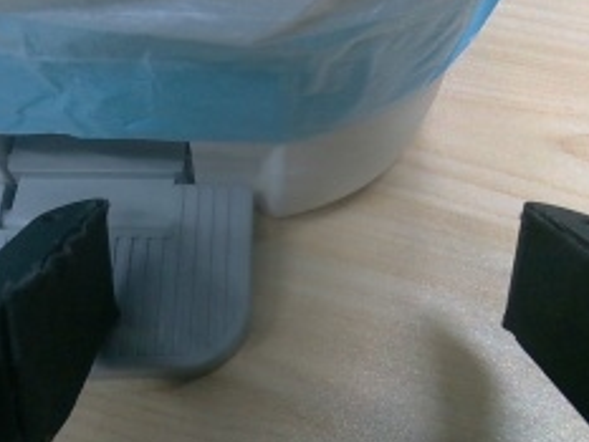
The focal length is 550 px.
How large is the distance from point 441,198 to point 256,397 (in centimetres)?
6.5

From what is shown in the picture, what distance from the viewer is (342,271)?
12.3 cm

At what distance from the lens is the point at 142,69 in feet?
0.245

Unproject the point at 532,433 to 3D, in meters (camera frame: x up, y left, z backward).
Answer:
(-0.040, -0.045, -0.108)

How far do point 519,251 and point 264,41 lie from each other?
5.5cm

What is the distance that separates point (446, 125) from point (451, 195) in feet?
0.075

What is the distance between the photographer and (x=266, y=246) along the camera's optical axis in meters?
0.125

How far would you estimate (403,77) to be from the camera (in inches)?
3.57

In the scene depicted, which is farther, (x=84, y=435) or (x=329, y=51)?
(x=84, y=435)

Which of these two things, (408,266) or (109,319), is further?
(408,266)

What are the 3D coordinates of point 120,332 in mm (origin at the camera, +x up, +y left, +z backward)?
(-18, 28, -88)

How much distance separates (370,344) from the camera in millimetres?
115

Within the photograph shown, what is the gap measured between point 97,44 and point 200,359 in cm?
5.1

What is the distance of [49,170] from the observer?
97 mm

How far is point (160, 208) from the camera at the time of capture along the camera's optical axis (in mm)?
97

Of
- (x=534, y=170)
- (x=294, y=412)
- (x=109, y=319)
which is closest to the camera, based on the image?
(x=109, y=319)

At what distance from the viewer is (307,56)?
0.244ft

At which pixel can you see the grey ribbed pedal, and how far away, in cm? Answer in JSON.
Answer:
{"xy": [170, 263], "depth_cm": 9.3}
